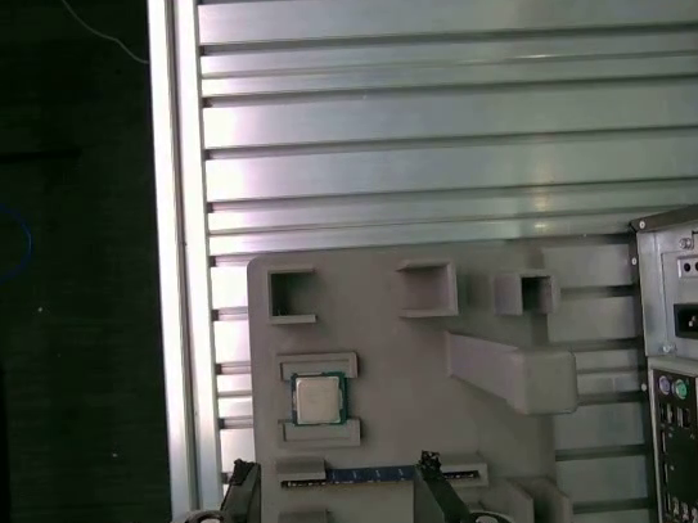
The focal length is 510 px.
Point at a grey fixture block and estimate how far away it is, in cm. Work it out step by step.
Position in the image: (535, 378)
Edges: (506, 401), (515, 347)
Span in the image = sqrt((515 - 506)^2 + (401 - 347)^2) = 55 px
True span: about 2.7 cm
Depth = focal length * true span / span in the image = 510 * 2.7 / 55 = 25.0 cm
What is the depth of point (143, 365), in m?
1.203
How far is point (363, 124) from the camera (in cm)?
38.1
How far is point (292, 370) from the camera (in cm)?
35.9
